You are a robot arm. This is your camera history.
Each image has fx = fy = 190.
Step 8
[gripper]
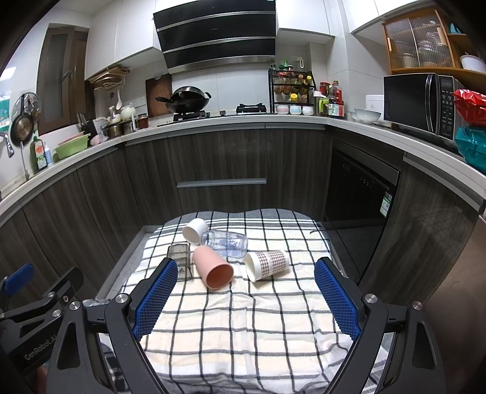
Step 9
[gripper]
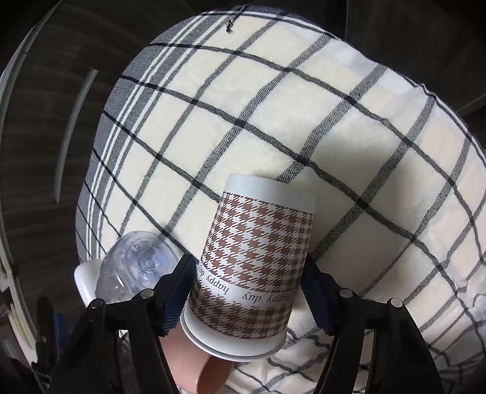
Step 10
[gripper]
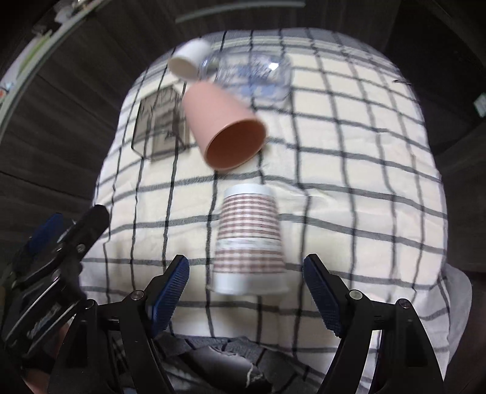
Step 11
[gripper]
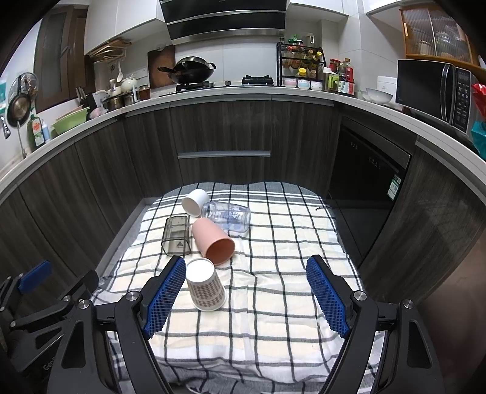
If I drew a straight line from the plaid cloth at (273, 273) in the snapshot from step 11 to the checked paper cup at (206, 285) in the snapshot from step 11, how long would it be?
16.0 cm
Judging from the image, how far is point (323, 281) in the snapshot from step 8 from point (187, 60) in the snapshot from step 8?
168.4 cm
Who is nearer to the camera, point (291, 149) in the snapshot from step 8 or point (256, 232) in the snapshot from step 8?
point (256, 232) in the snapshot from step 8
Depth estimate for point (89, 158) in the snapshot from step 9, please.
23.6 cm
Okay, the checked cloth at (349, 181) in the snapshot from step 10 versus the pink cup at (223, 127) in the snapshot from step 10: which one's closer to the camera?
the pink cup
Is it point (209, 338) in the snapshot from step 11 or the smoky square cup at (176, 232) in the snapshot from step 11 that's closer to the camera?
point (209, 338) in the snapshot from step 11
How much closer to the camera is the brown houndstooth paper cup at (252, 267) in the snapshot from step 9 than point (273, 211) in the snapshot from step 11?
48.2 cm
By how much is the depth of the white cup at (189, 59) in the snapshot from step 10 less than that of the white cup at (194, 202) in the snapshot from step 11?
30.2 cm
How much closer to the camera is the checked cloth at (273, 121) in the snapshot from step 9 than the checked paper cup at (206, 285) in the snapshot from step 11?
15.7 cm
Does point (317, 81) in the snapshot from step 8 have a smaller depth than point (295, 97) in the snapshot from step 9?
no
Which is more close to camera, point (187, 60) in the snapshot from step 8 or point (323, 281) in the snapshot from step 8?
point (323, 281) in the snapshot from step 8
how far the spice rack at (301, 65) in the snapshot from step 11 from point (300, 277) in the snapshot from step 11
142.1 cm
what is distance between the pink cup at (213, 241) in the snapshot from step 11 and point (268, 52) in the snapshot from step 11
153.0 cm
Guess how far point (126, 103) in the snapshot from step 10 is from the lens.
30.1 cm
